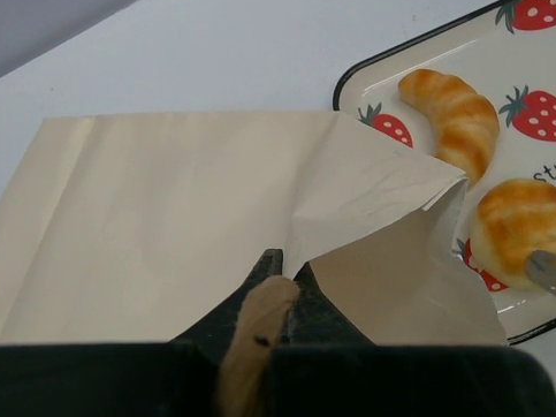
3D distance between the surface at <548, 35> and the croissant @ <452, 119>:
14.4 cm
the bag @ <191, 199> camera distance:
37.2 cm
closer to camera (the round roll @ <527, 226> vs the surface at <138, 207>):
the round roll @ <527, 226>
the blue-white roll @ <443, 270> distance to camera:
not in view
